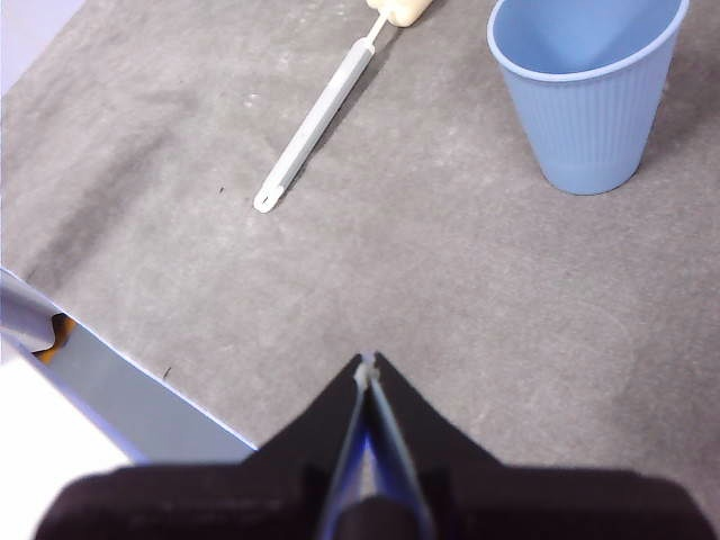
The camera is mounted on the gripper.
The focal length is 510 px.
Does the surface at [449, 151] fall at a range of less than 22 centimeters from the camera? No
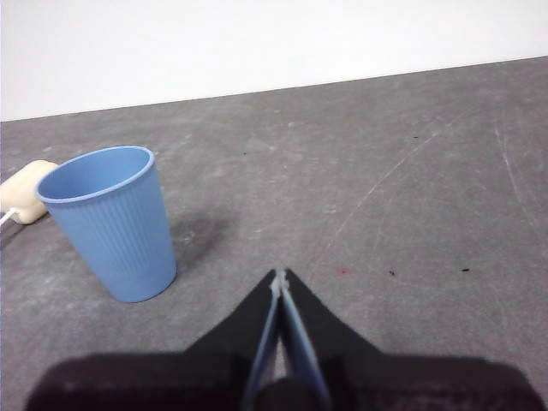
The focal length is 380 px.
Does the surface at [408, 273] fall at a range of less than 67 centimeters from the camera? Yes
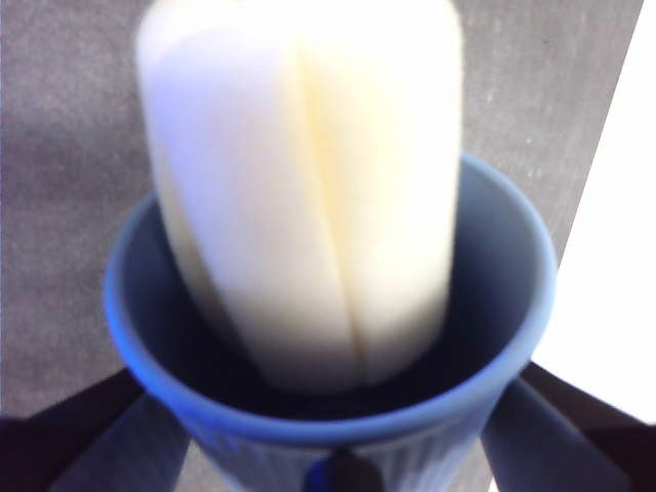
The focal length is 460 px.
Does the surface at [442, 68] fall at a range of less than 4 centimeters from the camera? No
